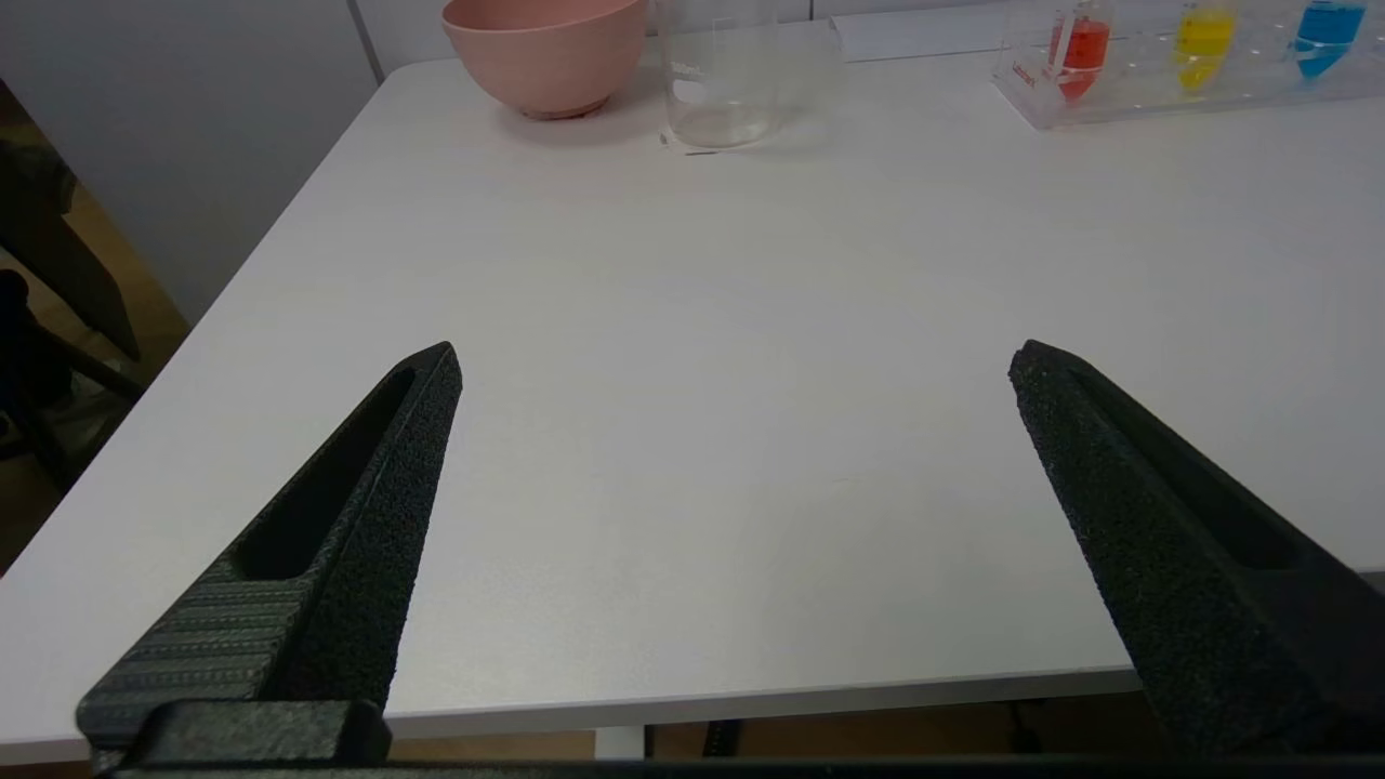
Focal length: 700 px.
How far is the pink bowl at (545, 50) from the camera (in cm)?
47.9
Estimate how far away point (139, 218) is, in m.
0.83
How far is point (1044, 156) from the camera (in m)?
0.41
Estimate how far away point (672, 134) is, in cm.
47.5
